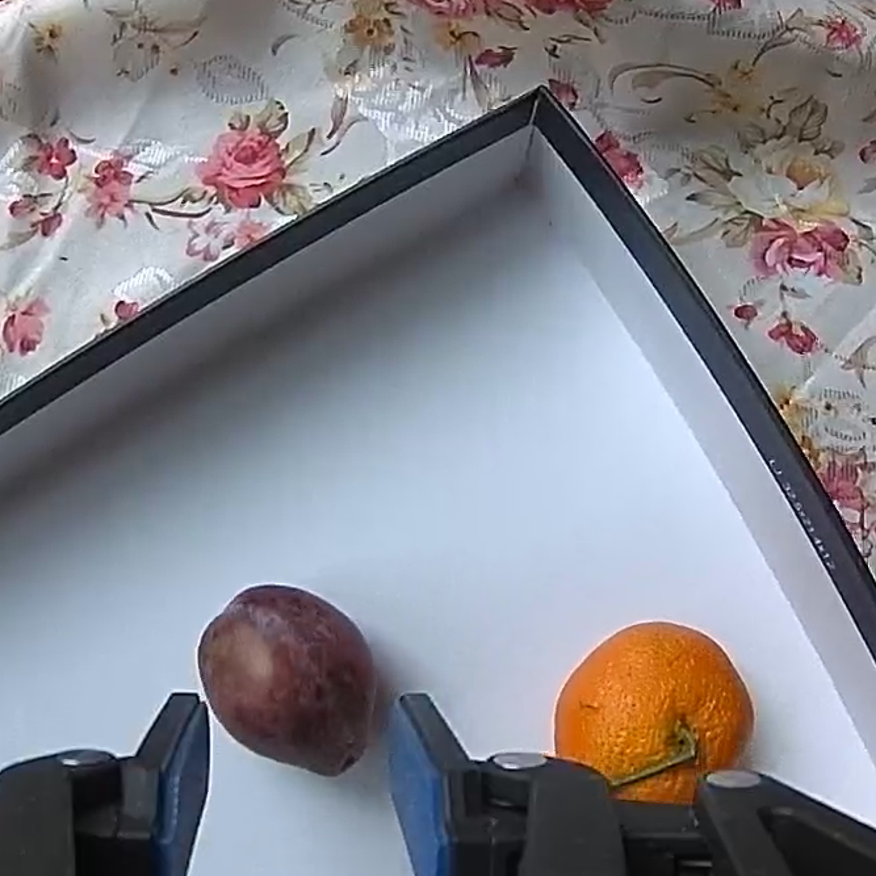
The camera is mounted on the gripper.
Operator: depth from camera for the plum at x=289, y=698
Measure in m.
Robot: about 0.193 meters
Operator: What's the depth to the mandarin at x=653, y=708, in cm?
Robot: about 18.2 centimeters
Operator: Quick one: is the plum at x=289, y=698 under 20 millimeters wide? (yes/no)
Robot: no
